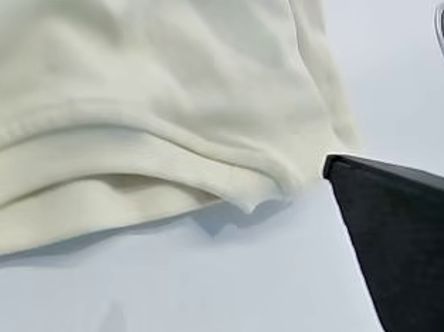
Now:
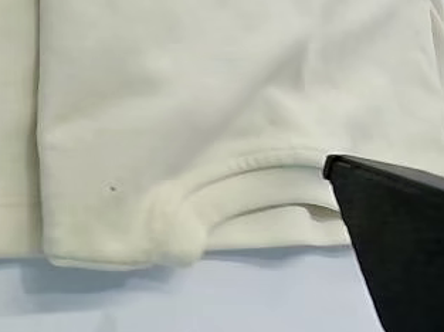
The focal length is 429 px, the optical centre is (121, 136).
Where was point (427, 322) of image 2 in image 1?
on the gripper
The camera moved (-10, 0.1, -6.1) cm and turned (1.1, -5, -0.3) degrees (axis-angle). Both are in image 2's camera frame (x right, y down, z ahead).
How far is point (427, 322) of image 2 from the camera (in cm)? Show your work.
Match in image 1: it moves with the camera, so can't triangulate
Depth ≈ 6.8 cm
